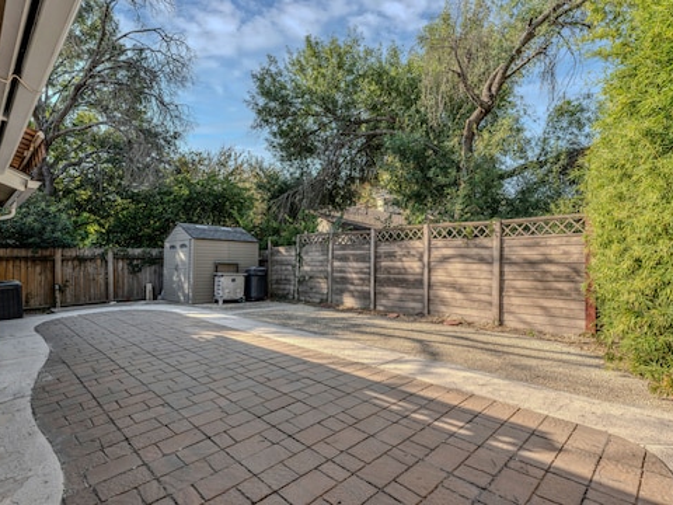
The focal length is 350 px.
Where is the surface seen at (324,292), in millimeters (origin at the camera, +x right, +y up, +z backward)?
(-295, -1039, -9212)

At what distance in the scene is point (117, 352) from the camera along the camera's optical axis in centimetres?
462

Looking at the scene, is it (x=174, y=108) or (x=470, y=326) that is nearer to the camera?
(x=470, y=326)

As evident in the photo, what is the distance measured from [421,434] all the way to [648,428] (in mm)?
1690

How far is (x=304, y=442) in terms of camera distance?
242 cm

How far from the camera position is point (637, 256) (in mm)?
3249

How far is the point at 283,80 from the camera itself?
493 inches

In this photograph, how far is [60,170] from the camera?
12.4 m

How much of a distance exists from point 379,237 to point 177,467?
6396 millimetres

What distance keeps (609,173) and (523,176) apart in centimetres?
552

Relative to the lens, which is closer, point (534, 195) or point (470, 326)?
point (470, 326)

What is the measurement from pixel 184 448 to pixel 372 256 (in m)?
6.12

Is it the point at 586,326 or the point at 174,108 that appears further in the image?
the point at 174,108

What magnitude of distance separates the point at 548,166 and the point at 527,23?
326 cm

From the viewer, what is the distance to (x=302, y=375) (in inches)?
147

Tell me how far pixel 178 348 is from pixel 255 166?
39.0ft

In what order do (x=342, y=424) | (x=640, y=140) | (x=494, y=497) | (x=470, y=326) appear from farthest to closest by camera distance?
(x=470, y=326)
(x=640, y=140)
(x=342, y=424)
(x=494, y=497)

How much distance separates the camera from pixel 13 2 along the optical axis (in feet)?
4.58

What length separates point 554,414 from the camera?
280 centimetres

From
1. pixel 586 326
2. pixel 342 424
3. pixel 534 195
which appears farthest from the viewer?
pixel 534 195

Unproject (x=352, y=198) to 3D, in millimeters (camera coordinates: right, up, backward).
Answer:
(607, 1963, -12865)

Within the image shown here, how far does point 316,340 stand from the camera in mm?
5289

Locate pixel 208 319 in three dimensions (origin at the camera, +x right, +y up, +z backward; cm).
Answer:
(-252, -131, -704)
